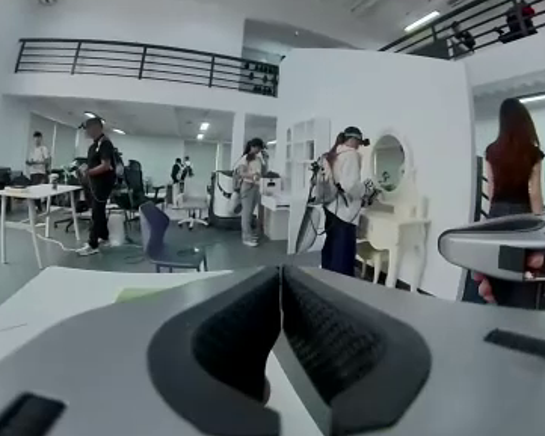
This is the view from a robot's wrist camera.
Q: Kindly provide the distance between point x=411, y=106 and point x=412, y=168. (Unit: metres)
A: roughly 0.67 m
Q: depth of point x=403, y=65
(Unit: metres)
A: roughly 1.92 m
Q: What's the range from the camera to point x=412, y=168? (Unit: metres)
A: roughly 2.11 m
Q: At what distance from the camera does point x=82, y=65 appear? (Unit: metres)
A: roughly 3.59 m
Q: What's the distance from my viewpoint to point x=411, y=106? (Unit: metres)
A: roughly 1.98 m
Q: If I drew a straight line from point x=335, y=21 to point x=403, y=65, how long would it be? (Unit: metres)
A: roughly 5.51 m
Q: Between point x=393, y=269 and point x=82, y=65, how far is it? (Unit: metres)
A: roughly 6.85 m
